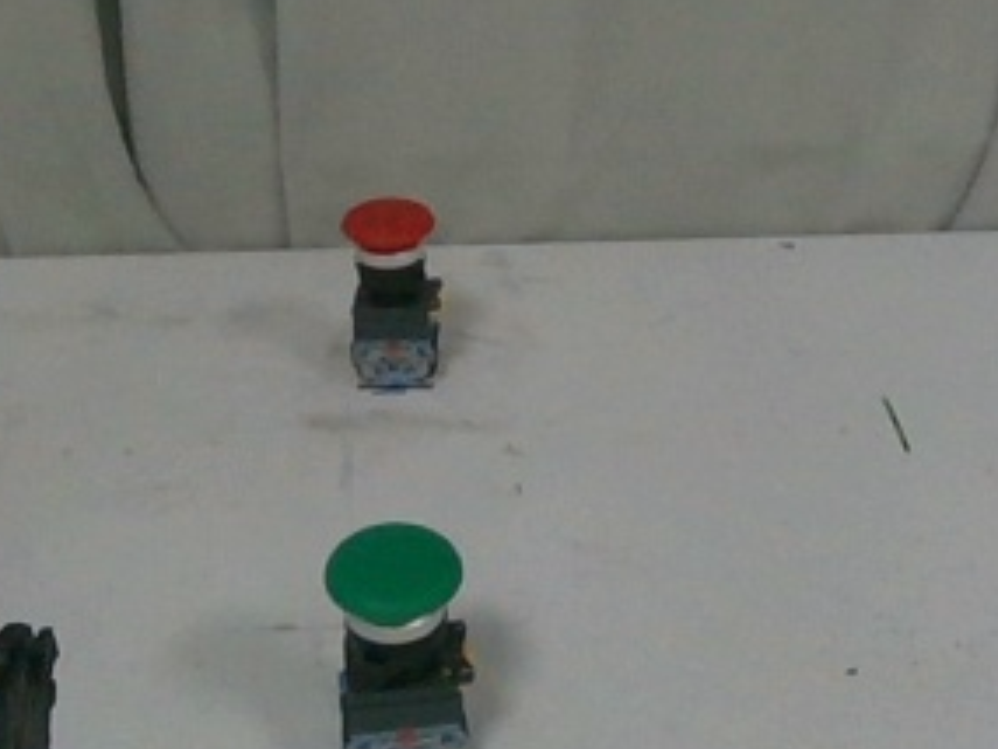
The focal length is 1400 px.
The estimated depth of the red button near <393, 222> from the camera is 56.4 cm.
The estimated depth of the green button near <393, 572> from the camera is 40.9 cm.
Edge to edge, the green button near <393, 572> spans 3.9 cm.
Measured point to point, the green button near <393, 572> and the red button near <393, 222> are 19.2 cm apart.
